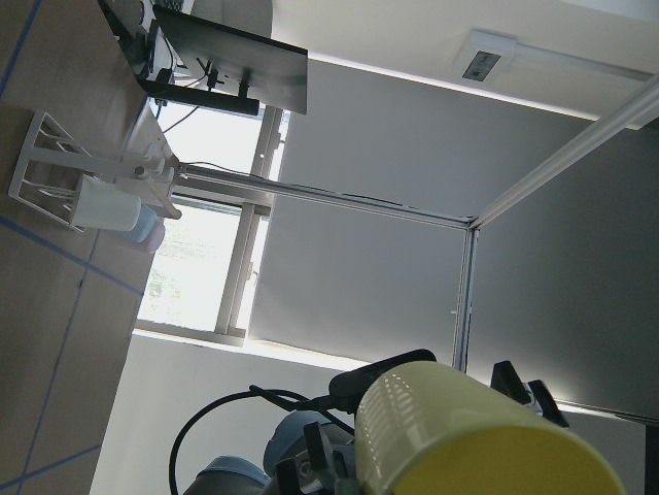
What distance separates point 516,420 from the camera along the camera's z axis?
185 millimetres

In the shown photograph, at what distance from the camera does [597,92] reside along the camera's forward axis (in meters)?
2.706

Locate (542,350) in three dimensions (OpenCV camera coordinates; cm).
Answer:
(118.0, 55.4, 266.3)

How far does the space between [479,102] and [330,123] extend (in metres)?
0.937

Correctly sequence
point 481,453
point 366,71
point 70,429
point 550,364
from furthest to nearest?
point 366,71 → point 550,364 → point 70,429 → point 481,453

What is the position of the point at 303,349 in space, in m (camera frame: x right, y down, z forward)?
(-0.140, 0.517, 2.511)

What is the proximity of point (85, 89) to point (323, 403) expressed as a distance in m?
0.703

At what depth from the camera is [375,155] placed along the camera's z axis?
2.825 metres

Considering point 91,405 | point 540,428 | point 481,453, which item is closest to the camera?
point 540,428

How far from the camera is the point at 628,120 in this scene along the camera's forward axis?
0.791 meters

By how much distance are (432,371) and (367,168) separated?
2.627 m

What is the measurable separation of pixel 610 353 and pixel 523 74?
1.639m

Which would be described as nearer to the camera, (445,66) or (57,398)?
(57,398)

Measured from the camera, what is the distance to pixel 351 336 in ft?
8.335

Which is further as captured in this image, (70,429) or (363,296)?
(363,296)

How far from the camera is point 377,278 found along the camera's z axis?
2.615 m

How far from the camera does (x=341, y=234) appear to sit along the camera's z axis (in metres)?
2.648

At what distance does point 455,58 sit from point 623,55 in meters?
0.829

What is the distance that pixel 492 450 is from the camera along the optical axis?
0.232 meters

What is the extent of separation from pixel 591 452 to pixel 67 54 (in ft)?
2.746

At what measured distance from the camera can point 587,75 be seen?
2.551m

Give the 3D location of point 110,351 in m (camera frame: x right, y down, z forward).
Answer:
(-0.530, 0.243, 1.157)

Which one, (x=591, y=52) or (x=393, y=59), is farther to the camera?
(x=393, y=59)
